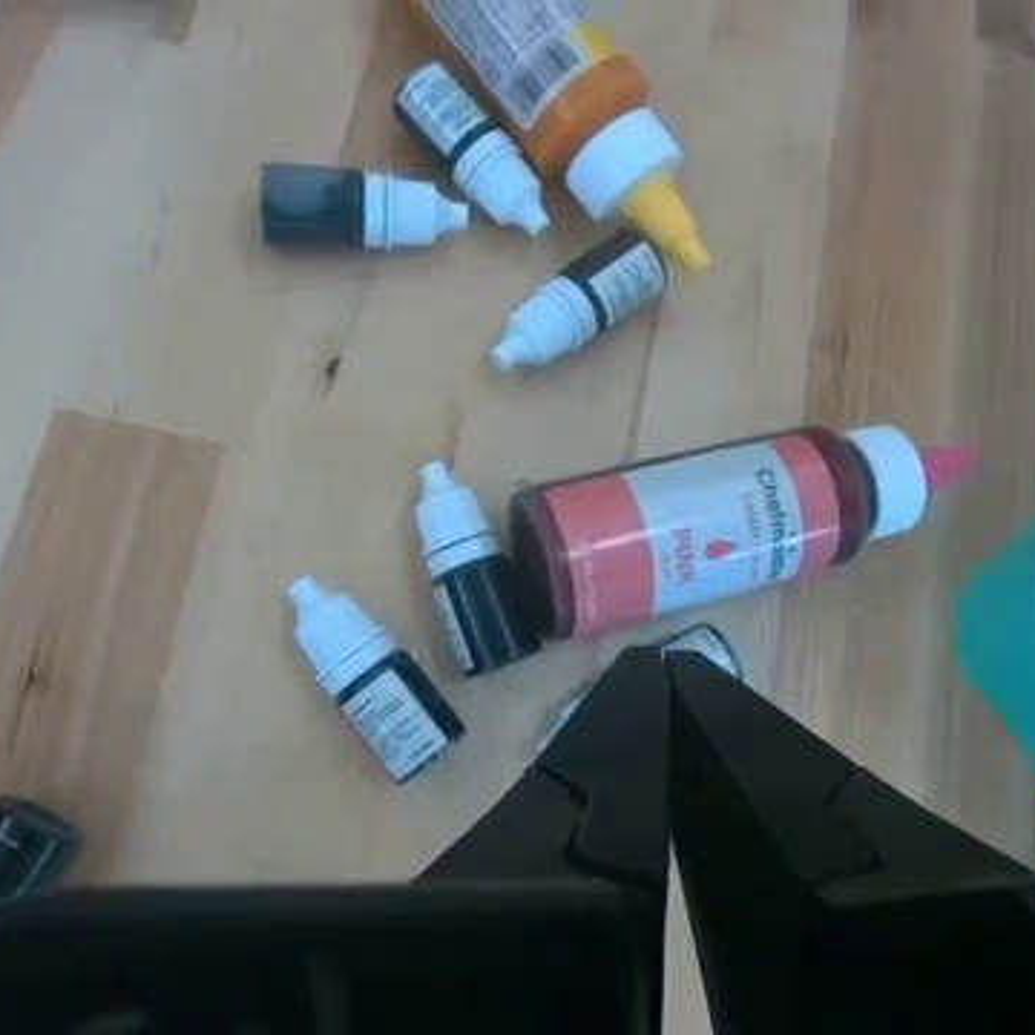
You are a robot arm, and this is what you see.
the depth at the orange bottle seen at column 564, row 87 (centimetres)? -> Maybe 22.3cm.
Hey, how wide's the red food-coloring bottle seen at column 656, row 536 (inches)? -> roughly 1.3in
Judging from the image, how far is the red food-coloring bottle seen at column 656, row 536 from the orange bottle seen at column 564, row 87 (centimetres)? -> Somewhere around 11.1cm.
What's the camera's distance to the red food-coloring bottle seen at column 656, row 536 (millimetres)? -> About 199mm from the camera.
